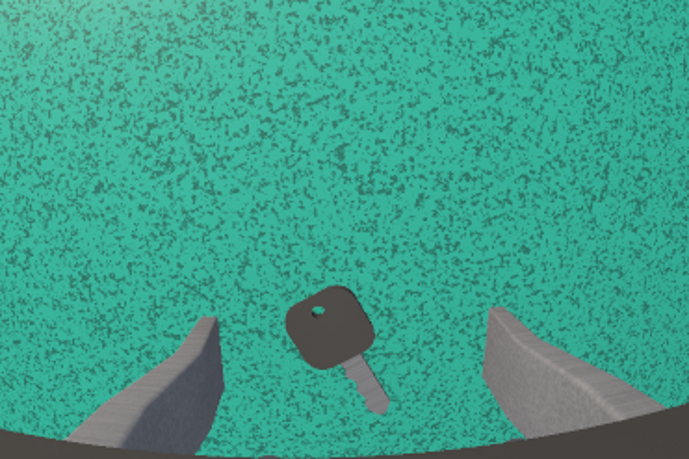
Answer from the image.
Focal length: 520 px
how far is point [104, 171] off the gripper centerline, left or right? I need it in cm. left by 7.2 centimetres
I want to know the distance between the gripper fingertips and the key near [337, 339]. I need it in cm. 0.9 centimetres
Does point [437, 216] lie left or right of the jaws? right
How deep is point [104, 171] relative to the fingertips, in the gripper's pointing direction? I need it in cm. 1.1 centimetres
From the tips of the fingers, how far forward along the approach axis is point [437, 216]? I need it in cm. 1.0 centimetres
